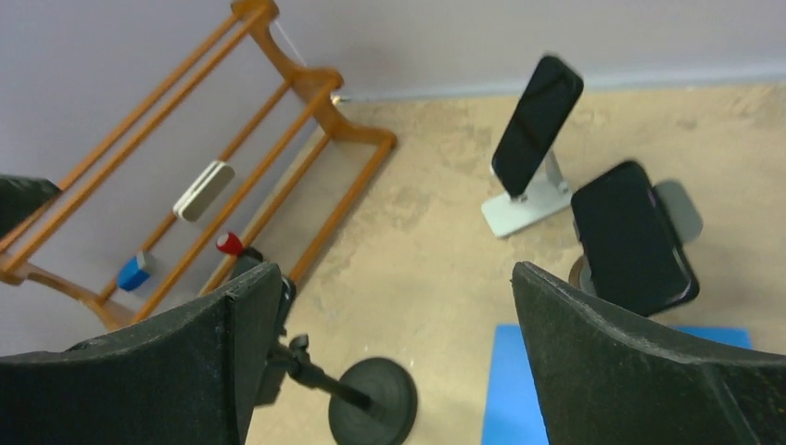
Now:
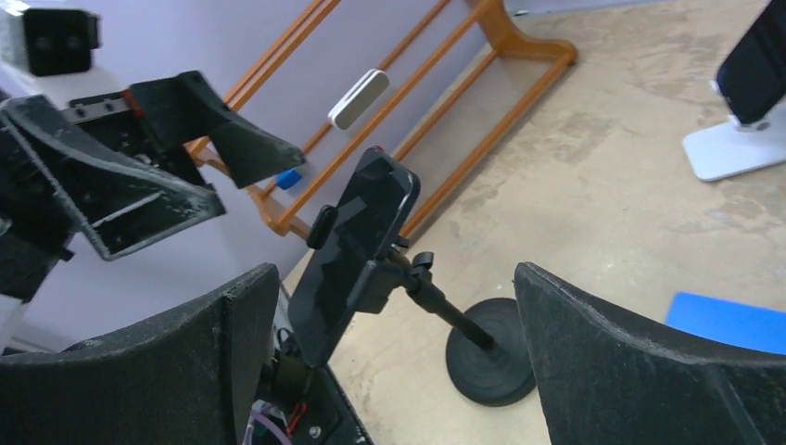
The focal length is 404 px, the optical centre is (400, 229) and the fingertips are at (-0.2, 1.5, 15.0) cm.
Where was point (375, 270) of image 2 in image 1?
[267, 367]
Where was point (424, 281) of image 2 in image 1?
[303, 362]
